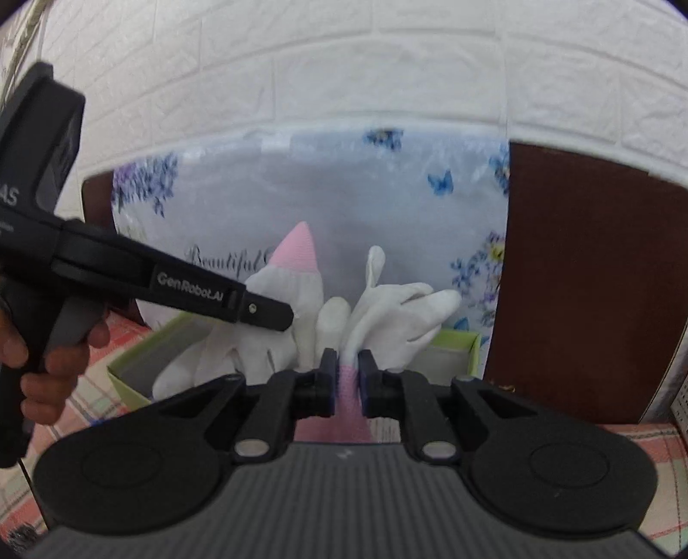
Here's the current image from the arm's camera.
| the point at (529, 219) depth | 20.1 centimeters. |
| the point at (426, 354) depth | 26.0 centimeters. |
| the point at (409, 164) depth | 22.0 centimeters. |
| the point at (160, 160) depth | 31.0 centimeters. |
